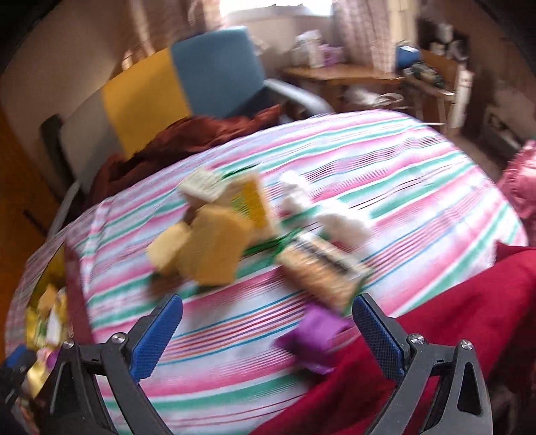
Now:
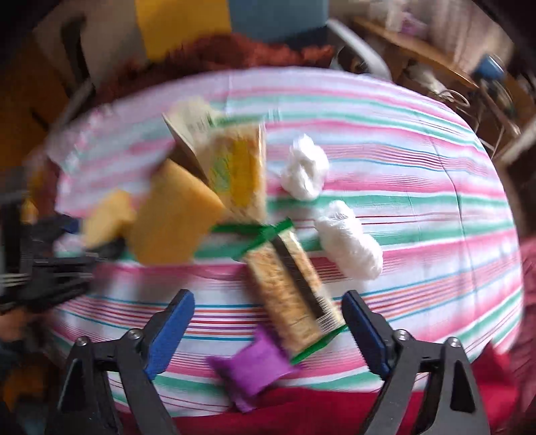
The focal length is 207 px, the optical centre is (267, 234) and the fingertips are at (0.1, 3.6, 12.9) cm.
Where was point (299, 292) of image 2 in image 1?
[327, 262]
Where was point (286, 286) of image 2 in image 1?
[315, 263]
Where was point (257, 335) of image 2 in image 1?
[306, 310]
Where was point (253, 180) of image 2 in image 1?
[263, 209]
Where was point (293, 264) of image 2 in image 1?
[315, 247]
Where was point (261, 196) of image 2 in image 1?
[272, 219]
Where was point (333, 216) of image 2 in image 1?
[327, 210]
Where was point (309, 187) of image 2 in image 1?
[302, 202]
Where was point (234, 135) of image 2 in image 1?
[240, 180]
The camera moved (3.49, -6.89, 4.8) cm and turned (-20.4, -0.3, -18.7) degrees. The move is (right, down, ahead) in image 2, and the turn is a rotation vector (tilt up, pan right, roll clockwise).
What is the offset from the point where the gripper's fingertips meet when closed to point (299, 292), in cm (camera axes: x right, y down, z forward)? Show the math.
In image 1: (327, 262)
Lens distortion: small
Corrected for the turn = (327, 262) rotated by (20.4, 0.3, 18.7) degrees = (328, 207)
Disparity in y = 207 - 292 = -85 px
Pixels from centre = 207 - 234 = -27 px
Depth = (focal length * move down - pixels from centre * move ahead) / disparity = (207 * (-6.89) - (-27) * 4.8) / (-85) = (-1426.23 - (-129.6)) / (-85) = -1296.63 / (-85) = 15.3 cm
Right of the camera ≈ 2.5 cm
Down from the camera ≈ 4.5 cm
From the fingertips = (right, down, depth) - fingertips = (2.5, 4.5, 15.3) - (0.1, 3.6, 12.9) = (2.4, 0.9, 2.4) cm
Between the fingers? no
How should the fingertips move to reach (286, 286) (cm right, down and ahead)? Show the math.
In image 1: (315, 263)
Lens distortion: small
Corrected for the turn = (315, 263) rotated by (20.4, 0.3, 18.7) degrees = (316, 204)
Disparity in y = 204 - 286 = -82 px
Pixels from centre = 204 - 234 = -30 px
Depth = (focal length * move down - pixels from centre * move ahead) / disparity = (207 * (-6.89) - (-30) * 4.8) / (-82) = (-1426.23 - (-144)) / (-82) = -1282.23 / (-82) = 15.6 cm
Right of the camera ≈ 1.5 cm
Down from the camera ≈ 4.1 cm
From the fingertips = (right, down, depth) - fingertips = (1.5, 4.1, 15.6) - (0.1, 3.6, 12.9) = (1.4, 0.5, 2.7) cm
Between the fingers? no
